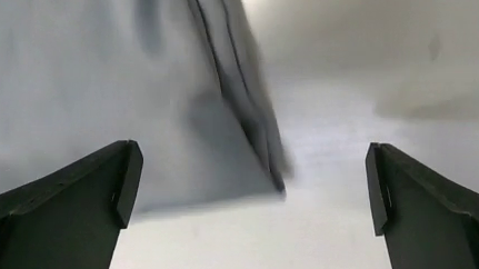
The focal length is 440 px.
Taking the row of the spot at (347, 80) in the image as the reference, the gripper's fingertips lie below it.
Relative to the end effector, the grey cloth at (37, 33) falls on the left.
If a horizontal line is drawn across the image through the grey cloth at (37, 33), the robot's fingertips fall below it.
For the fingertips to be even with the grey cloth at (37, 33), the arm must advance 6.3 cm.
